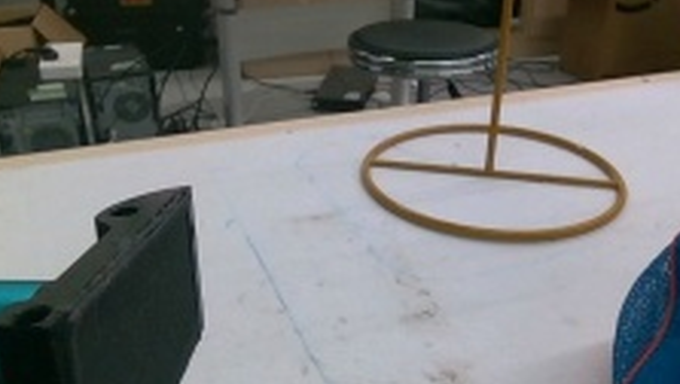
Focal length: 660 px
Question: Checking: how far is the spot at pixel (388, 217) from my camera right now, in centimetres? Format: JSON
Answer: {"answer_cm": 36.2}

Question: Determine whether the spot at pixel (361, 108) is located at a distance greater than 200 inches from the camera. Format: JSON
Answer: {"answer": false}

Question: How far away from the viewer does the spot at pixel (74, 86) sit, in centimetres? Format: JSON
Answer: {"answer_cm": 146.8}

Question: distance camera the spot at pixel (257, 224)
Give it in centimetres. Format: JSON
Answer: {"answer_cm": 35.6}

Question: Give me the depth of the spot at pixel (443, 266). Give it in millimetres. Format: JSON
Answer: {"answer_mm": 318}

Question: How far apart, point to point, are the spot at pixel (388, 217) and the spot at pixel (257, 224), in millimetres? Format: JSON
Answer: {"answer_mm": 70}

